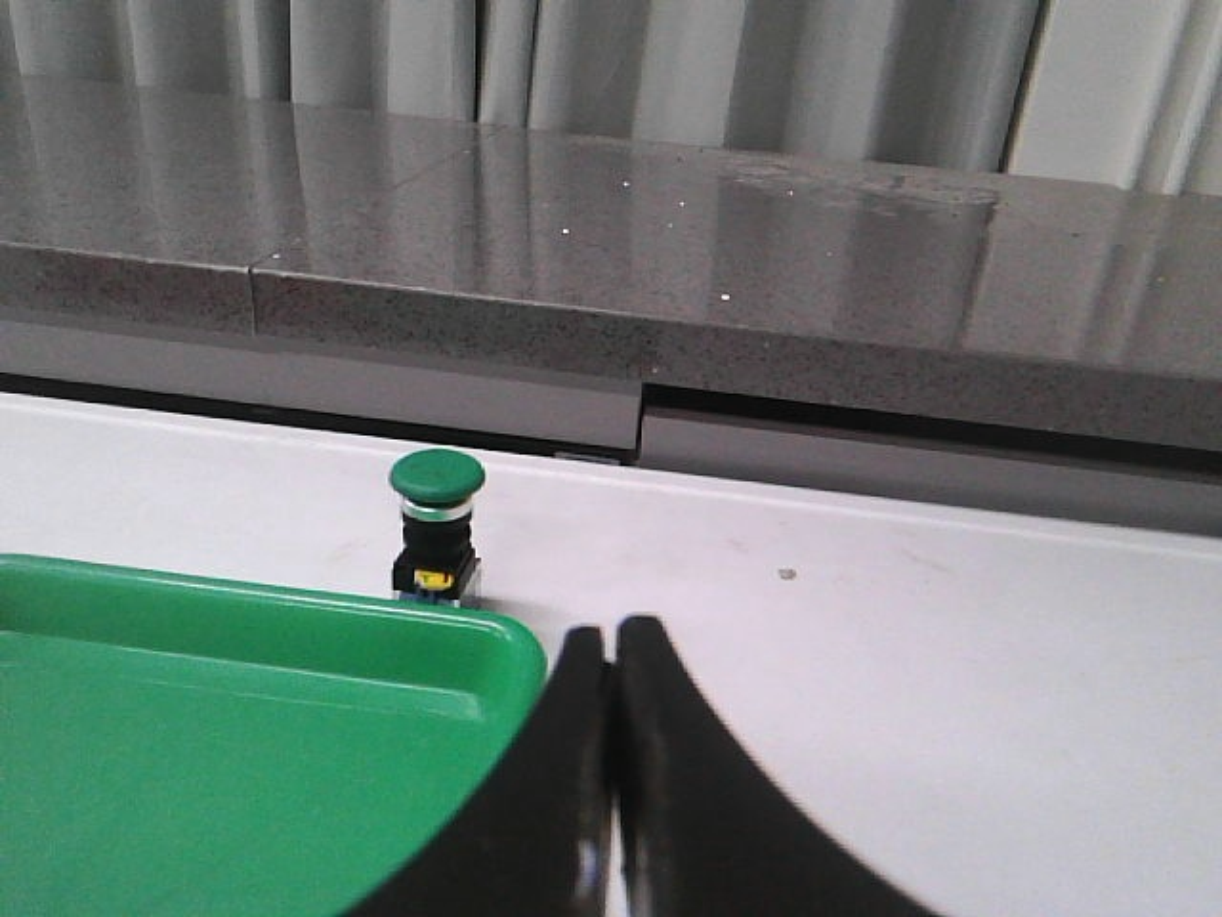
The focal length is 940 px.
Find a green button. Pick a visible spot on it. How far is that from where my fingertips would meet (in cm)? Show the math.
Where the fingertips would meet: pixel (628, 694), depth ~ 11.7 cm
Green button: pixel (430, 476), depth ~ 37.7 cm
Forward = object depth - fingertip depth = 37.7 - 11.7 = 26.0 cm
Right of the fingertips ~ -7.3 cm
Down from the fingertips ~ -1.6 cm
Straight-line distance = sqrt(forward**2 + right**2 + down**2) = sqrt(26.0**2 + (-7.3)**2 + (-1.6)**2) = 27.1 cm
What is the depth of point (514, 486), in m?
0.527
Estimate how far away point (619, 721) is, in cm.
8.9
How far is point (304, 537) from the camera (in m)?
0.467
